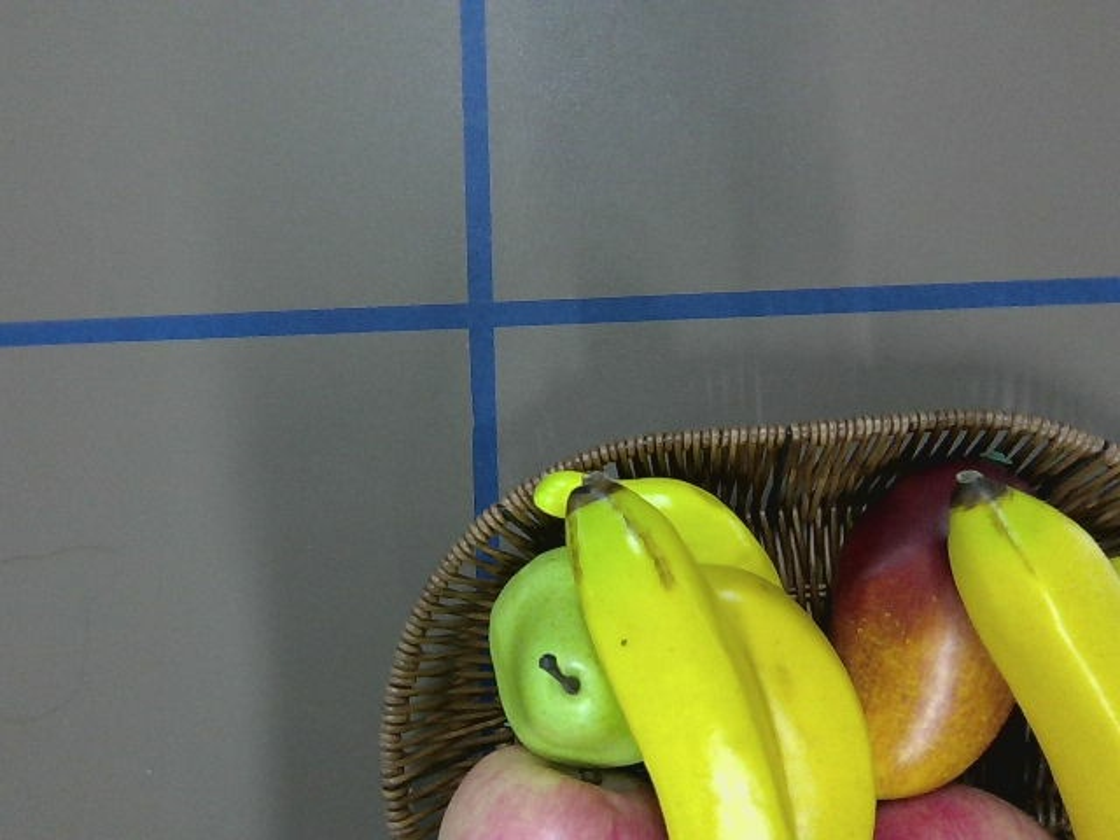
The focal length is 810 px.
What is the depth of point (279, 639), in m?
0.333
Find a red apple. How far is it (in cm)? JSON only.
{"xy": [515, 795], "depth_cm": 25.6}
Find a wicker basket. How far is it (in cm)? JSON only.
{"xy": [798, 482], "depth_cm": 29.9}
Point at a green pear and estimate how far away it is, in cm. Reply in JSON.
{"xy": [553, 690], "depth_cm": 23.2}
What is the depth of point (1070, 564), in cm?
21.8
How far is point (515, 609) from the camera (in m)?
0.270
